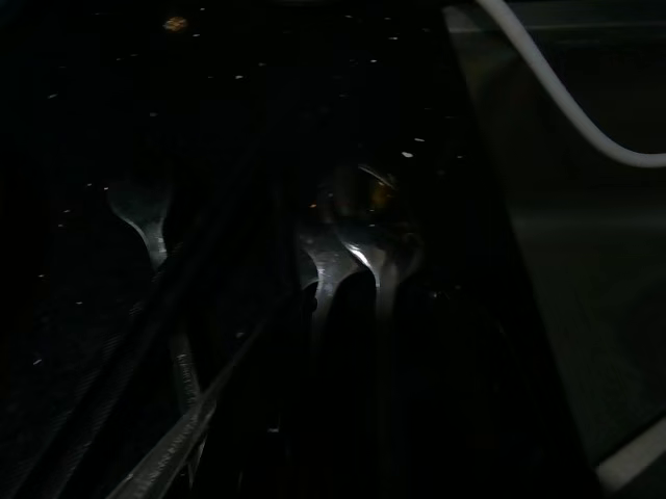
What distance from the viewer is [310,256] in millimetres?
116

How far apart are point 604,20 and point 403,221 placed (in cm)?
29.2

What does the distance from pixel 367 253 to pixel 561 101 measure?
0.269 m

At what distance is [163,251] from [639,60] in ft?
1.168

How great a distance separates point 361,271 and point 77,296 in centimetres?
10.9

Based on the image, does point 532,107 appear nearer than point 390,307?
No

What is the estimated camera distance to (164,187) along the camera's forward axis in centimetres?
15.7

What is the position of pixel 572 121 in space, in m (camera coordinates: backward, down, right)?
(-0.316, -0.096, 0.177)

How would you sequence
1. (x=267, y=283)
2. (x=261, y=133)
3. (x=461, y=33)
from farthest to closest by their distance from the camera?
(x=461, y=33) → (x=261, y=133) → (x=267, y=283)

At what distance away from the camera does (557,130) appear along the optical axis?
329 millimetres

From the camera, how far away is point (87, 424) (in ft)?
0.387

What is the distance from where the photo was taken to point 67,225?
0.171 meters

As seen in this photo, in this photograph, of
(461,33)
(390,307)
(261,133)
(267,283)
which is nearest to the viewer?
(390,307)

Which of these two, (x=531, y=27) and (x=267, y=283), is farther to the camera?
(x=531, y=27)

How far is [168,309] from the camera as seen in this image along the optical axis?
5.44 inches

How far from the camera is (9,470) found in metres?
0.122

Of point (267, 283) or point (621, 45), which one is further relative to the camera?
point (621, 45)

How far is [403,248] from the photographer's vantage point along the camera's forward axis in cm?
11.5

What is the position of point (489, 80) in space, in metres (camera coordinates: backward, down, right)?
(-0.294, -0.117, 0.106)

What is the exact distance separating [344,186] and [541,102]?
0.251 meters

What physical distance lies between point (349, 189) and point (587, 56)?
280mm

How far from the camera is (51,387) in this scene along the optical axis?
0.135 metres

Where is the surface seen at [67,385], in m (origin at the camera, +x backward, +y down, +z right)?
(-0.135, 0.044, -0.087)
